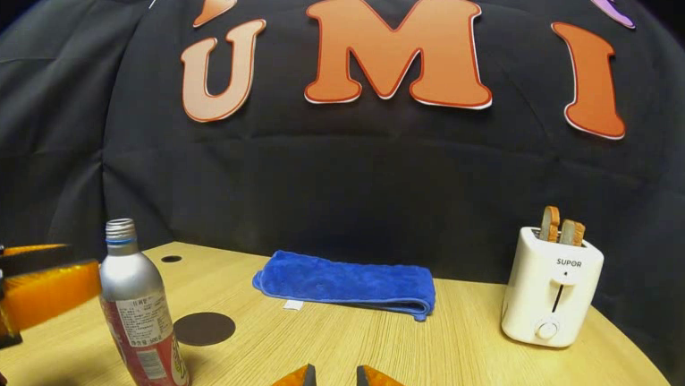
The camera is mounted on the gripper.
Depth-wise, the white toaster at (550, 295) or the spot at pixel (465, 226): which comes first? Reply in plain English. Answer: The nearer to the camera, of the white toaster at (550, 295) and the spot at pixel (465, 226), is the white toaster at (550, 295).
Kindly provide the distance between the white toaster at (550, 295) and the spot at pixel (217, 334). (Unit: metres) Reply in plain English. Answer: The 3D distance between the white toaster at (550, 295) and the spot at pixel (217, 334) comes to 0.438 m.
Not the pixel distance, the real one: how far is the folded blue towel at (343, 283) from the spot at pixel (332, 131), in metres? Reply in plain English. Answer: A straight line from the folded blue towel at (343, 283) to the spot at pixel (332, 131) would be 0.323 m long.
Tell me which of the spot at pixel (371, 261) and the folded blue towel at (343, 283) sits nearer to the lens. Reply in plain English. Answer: For the spot at pixel (371, 261) versus the folded blue towel at (343, 283), closer to the camera is the folded blue towel at (343, 283).
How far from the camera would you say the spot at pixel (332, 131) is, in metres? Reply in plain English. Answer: Looking through the camera, the spot at pixel (332, 131) is about 0.542 m away.
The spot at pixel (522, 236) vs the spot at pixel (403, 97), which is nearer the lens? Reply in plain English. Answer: Of the spot at pixel (522, 236) and the spot at pixel (403, 97), nearest the camera position is the spot at pixel (522, 236).
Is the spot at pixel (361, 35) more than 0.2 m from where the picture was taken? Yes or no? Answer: Yes.
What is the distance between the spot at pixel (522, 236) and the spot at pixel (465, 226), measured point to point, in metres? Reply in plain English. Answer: Between the spot at pixel (522, 236) and the spot at pixel (465, 226), the distance is 0.141 m.
